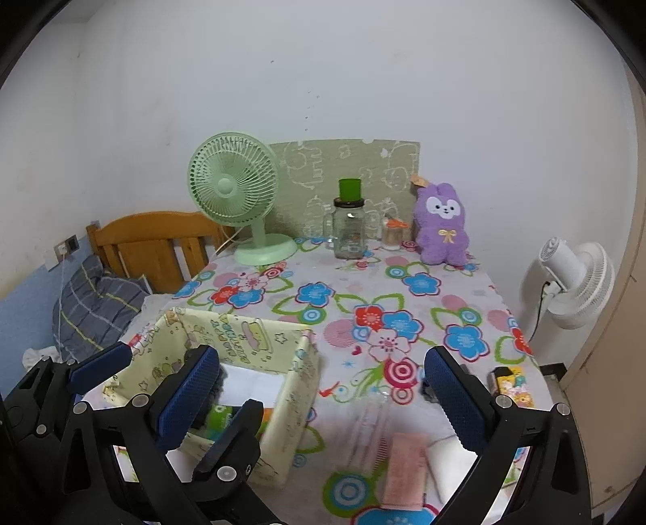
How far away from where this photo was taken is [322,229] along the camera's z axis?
2.379ft

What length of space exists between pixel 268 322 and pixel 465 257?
50.2 centimetres

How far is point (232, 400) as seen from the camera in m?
0.269

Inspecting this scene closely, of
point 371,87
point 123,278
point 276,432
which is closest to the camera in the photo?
point 276,432

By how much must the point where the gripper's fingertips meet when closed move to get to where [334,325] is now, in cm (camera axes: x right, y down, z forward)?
(2.2, 4.3, 26.8)

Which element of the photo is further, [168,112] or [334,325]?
[168,112]

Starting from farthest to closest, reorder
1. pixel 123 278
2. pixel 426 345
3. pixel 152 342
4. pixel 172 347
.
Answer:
pixel 123 278, pixel 426 345, pixel 172 347, pixel 152 342

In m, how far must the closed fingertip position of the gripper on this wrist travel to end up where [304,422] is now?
0.159

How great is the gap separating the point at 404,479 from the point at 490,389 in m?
0.168

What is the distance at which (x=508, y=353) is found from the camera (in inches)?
11.60

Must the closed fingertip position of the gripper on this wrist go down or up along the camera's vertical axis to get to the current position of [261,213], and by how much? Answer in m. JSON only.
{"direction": "up", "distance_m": 0.175}

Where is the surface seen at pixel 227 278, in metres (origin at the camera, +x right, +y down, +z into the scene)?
(-0.219, 0.003, 0.556)

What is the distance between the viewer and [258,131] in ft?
1.977

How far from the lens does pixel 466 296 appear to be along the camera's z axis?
0.432 meters

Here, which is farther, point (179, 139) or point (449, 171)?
point (179, 139)

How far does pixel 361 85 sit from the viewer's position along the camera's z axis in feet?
1.627

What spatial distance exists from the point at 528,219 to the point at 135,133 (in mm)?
1407

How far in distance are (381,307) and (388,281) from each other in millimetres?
92

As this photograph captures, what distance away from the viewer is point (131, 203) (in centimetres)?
78.5

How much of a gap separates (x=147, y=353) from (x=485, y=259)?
2.802 feet

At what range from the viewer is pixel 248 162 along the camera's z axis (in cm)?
44.1

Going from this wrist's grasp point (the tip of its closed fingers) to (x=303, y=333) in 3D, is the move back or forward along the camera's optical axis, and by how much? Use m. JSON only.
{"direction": "forward", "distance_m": 0.118}

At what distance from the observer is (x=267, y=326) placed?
26.2 cm

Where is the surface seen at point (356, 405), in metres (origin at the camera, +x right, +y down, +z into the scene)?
(0.043, 0.154, 0.268)

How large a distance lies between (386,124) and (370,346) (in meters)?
0.540

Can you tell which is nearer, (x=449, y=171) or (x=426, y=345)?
(x=426, y=345)

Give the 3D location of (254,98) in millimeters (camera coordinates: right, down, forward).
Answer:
(-187, -502, 551)
